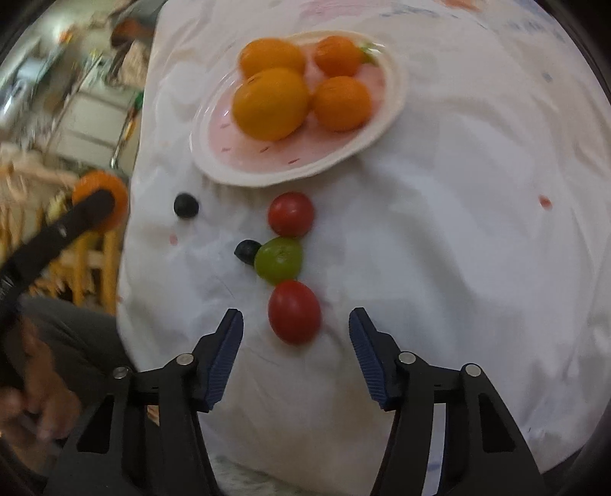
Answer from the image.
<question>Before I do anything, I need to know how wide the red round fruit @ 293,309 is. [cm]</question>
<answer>about 3.1 cm</answer>
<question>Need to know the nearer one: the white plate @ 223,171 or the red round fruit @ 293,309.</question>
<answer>the red round fruit</answer>
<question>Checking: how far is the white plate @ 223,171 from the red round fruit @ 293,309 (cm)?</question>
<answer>about 11.7 cm</answer>
